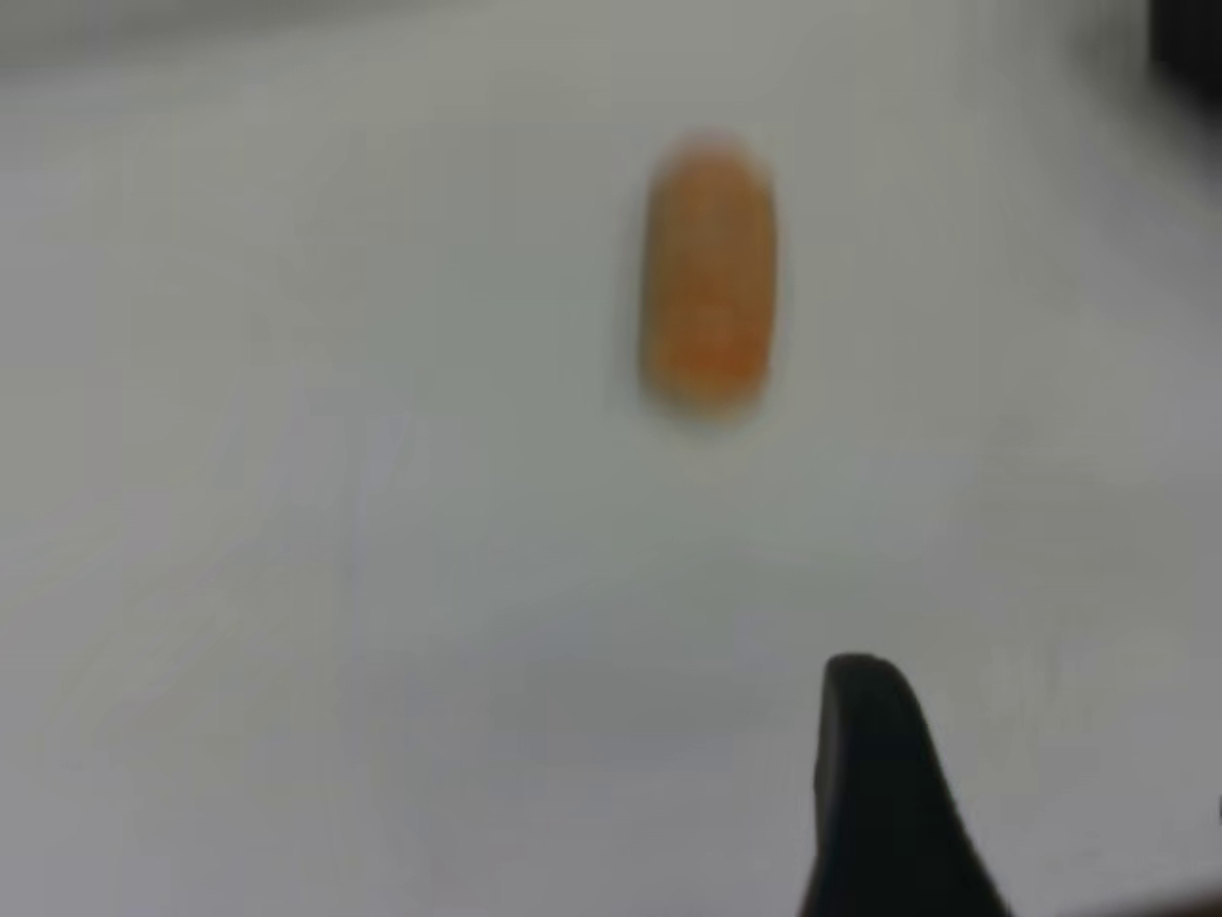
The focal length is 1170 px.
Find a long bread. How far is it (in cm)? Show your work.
Pixel: (711, 274)
Endpoints: (642, 275), (775, 280)
Span in pixels = √((775 - 642)² + (280 - 275)²) = 133 px
Physical span ≈ 6.2 cm
Distance from the camera = focal length · physical span / span in pixels = 1170 · 6.2 / 133 = 54.5 cm
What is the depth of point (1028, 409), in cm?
52.7
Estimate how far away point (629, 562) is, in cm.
49.9
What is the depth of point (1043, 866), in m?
0.425
